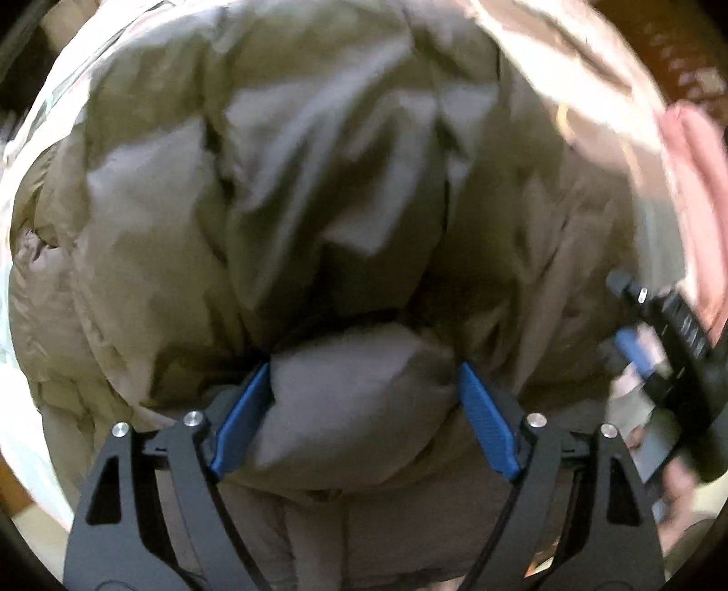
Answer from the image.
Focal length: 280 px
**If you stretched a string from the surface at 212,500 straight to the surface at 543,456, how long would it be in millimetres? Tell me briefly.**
Close to 82 millimetres.

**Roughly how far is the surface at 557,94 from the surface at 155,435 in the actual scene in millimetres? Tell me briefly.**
467 millimetres or so.

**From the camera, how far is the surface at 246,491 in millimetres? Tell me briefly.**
It's about 147 millimetres away.

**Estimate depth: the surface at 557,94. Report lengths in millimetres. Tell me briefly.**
Close to 227 millimetres.

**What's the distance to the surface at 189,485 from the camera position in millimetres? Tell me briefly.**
Roughly 43 millimetres from the viewpoint.

